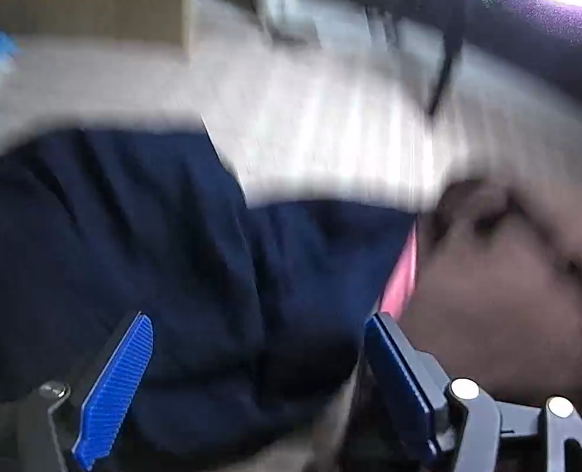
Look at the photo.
Q: i need the depth for the point at <43, 43>
Measure in centimeters. No need to be exact.
A: 38
Q: Which of the point at <245, 254> and the point at <348, 184> is at the front, depth-wise?
A: point at <245, 254>
Q: distance camera the point at <244, 404>
Measure in centimeters. No need to be exact.
A: 21
Q: From the camera's viewpoint, is the point at <139, 177> closer in than the point at <207, 430>? Return a boolean.
A: false
Q: i need the depth for the point at <292, 396>
Measure in centimeters. No need to be exact.
A: 21
Q: Taking depth into account, what's the distance between the point at <43, 43> and the point at <207, 430>? Measure in centimeters. No need to be exact.
A: 53
